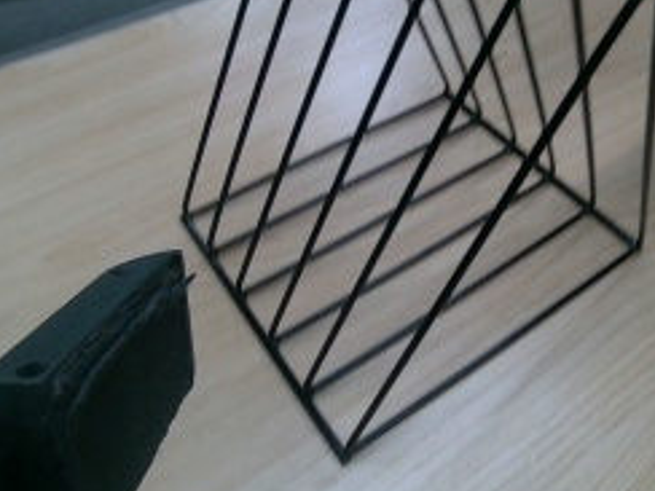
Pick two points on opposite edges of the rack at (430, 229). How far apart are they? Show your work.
Actual span ≈ 26.0 cm
Edges: (191, 169), (646, 210)
Span in pixels = √((646 - 191)² + (210 - 169)²) = 457 px
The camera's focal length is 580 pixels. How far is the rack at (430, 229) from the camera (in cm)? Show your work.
Depth = focal length × actual span / span in pixels = 580 × 26.0 / 457 = 33.0 cm
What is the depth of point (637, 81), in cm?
40.0
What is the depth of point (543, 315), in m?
0.280
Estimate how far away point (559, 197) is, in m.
0.330
